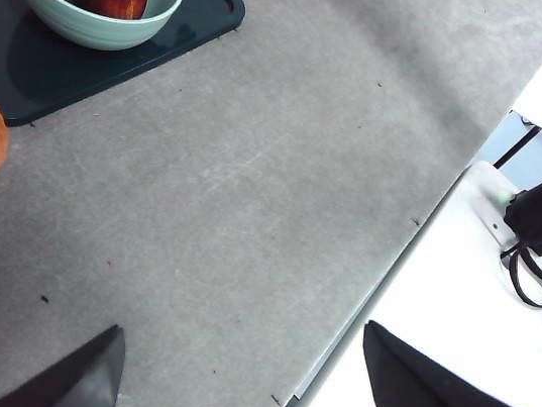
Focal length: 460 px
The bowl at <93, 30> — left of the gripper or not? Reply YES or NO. YES
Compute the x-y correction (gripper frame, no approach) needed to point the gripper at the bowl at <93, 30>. left by 10.5 cm, up by 8.6 cm
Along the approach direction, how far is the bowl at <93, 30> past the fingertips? 23.4 cm
